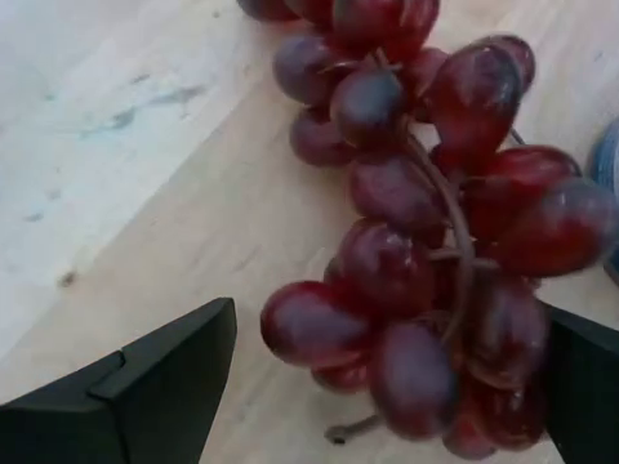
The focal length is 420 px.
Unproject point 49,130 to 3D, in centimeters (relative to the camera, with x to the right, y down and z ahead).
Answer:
(-8.3, -3.3, 13.7)

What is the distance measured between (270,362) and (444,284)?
0.200 feet

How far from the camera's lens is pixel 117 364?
7.0 cm

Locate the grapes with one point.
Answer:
[430, 284]

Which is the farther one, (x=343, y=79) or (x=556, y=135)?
(x=556, y=135)

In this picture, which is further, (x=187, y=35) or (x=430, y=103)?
(x=187, y=35)

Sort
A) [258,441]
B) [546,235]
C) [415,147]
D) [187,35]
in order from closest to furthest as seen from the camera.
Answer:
1. [546,235]
2. [415,147]
3. [258,441]
4. [187,35]

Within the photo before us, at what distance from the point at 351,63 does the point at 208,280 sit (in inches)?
2.97

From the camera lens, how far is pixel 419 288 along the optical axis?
87mm

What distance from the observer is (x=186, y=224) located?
13.3 centimetres

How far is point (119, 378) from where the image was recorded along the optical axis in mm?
65

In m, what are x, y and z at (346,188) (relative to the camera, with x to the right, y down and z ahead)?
(0.012, -0.014, 0.135)

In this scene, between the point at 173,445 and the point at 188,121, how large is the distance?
3.88 inches

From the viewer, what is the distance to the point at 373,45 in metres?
0.10

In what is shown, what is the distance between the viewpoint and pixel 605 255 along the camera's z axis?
7.7 centimetres

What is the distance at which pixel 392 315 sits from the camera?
8.9cm

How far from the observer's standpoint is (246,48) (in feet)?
0.47
